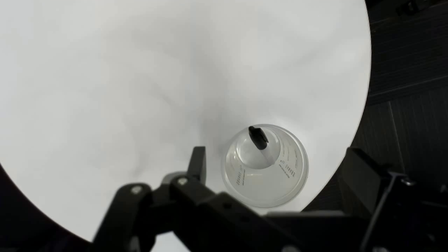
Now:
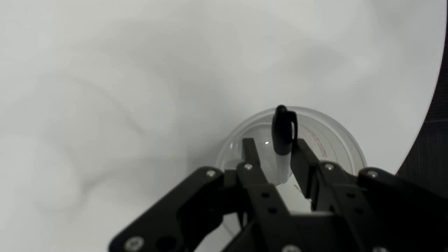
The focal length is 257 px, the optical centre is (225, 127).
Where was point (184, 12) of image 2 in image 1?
[185, 59]
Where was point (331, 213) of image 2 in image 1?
on the gripper
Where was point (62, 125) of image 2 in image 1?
[118, 148]
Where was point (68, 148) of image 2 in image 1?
[126, 163]
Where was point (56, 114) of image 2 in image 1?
[114, 142]
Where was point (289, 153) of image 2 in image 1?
[265, 148]
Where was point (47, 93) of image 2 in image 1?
[105, 129]
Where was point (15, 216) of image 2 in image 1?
[100, 212]
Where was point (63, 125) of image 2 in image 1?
[119, 148]
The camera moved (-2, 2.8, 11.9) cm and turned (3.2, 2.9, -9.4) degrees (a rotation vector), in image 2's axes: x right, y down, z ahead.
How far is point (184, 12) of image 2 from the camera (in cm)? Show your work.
Same point in image 1: (185, 59)
Lens distortion: small
Without the rotation = (185, 59) rotated by (-3.2, -2.9, 9.4) degrees = (183, 67)
Disparity in y = 67 − 12 = 55 px
Pixels from centre = 67 − 127 = -60 px
Depth = (focal length × move down − pixels from centre × move ahead) ÷ disparity = (257 × 2.8 − (-60) × 11.9) ÷ 55 = (719.6 − (-714)) ÷ 55 = 1433.6 ÷ 55 = 26.1 cm
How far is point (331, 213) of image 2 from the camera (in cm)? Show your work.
Same point in image 1: it moves with the camera, so can't triangulate
Depth ≈ 9.8 cm
